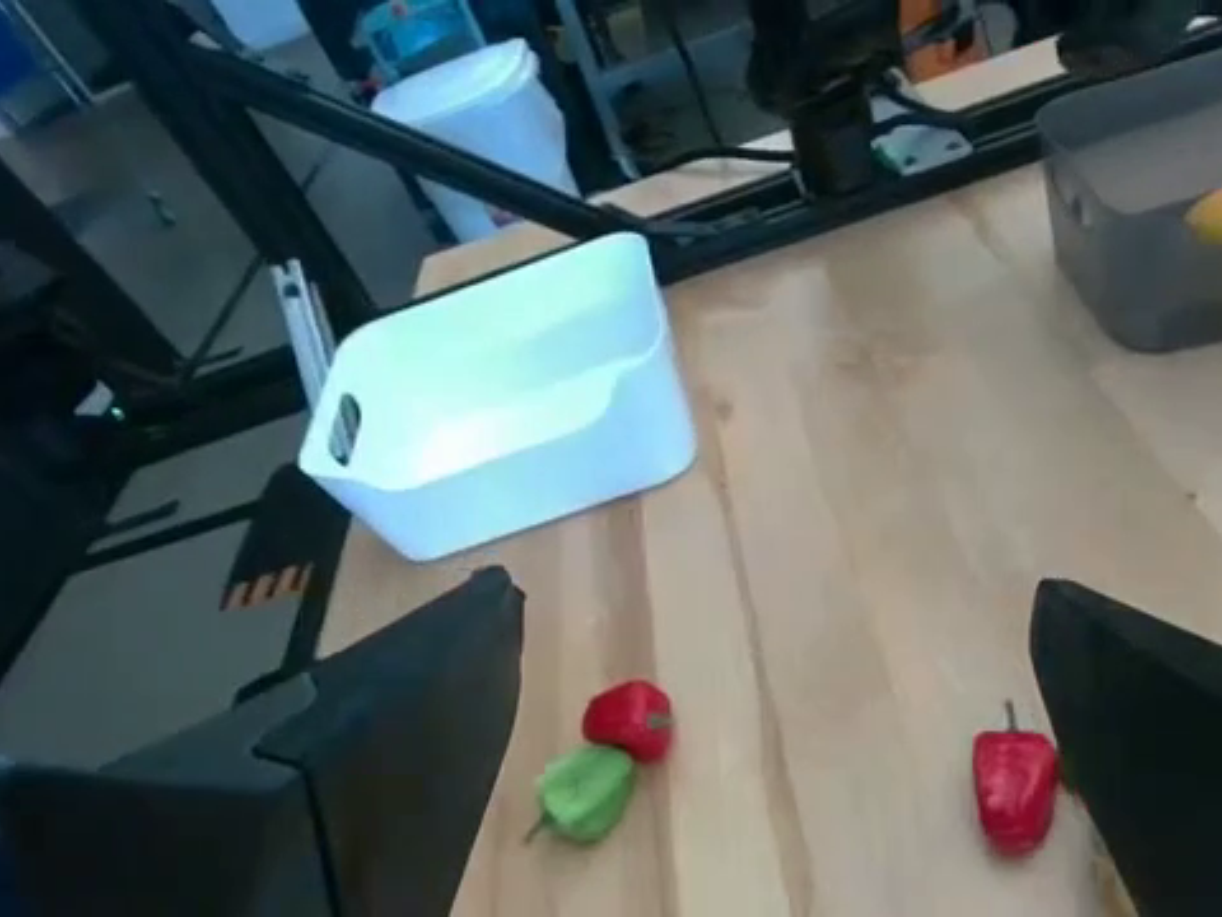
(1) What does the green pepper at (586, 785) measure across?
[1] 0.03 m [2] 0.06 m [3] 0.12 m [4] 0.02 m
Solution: 1
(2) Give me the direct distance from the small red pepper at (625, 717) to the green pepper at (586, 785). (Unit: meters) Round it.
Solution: 0.03 m
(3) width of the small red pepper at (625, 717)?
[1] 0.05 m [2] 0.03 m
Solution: 2
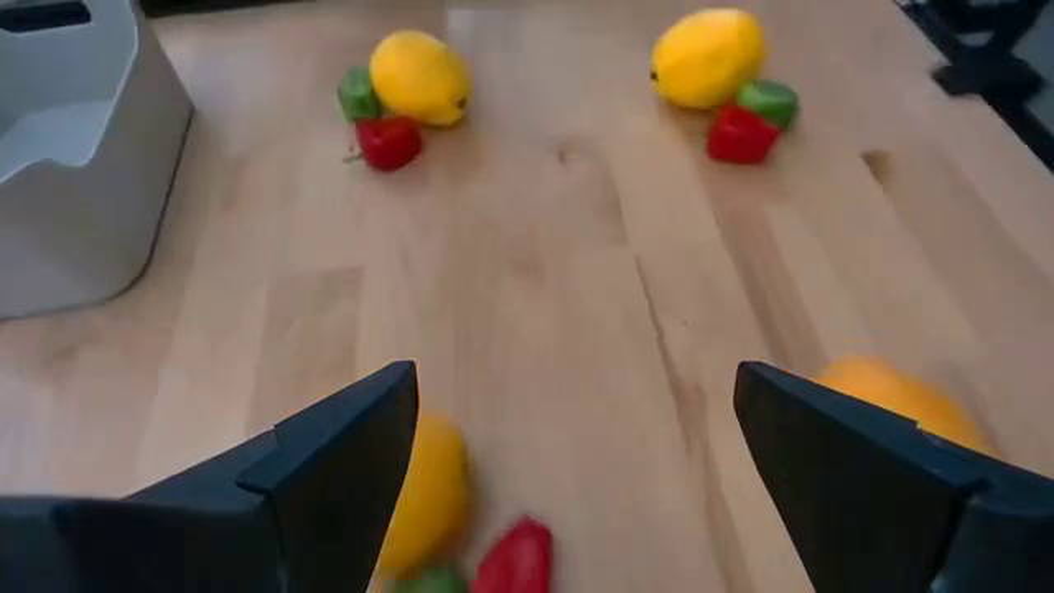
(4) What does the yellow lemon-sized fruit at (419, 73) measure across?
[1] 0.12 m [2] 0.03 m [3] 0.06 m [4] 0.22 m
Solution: 3
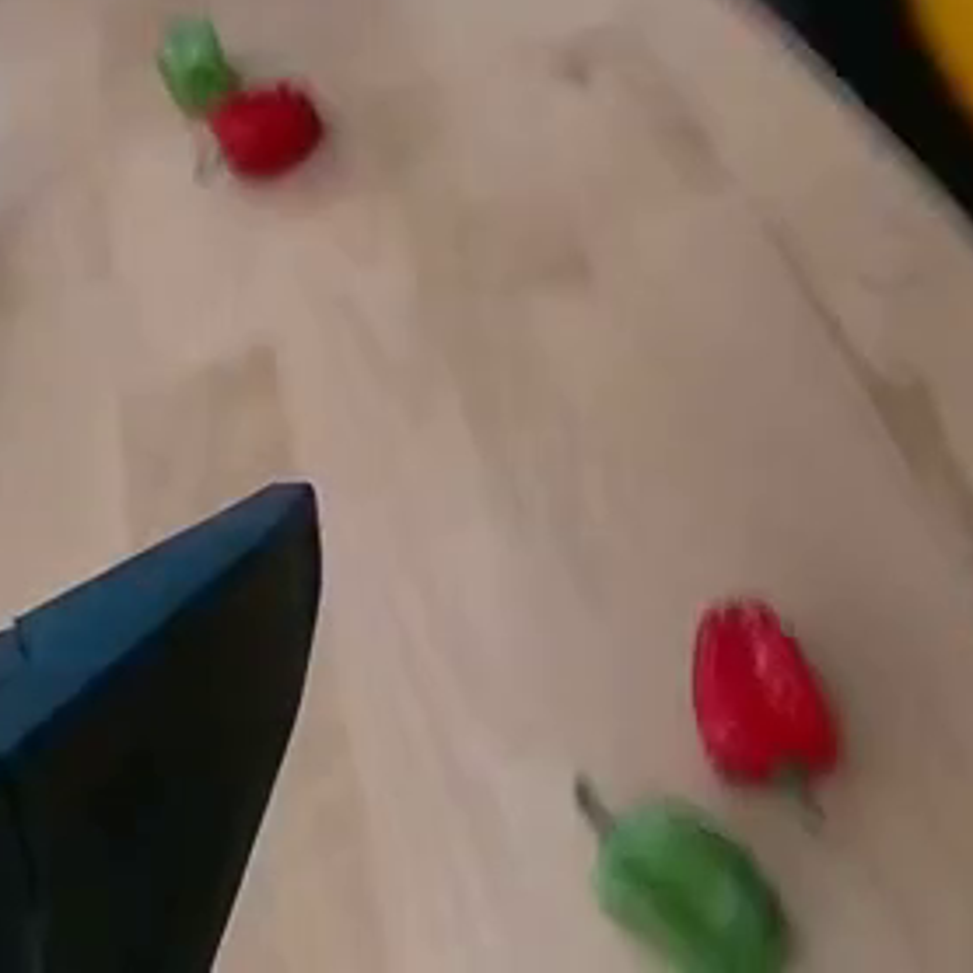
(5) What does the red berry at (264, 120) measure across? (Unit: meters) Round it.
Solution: 0.03 m
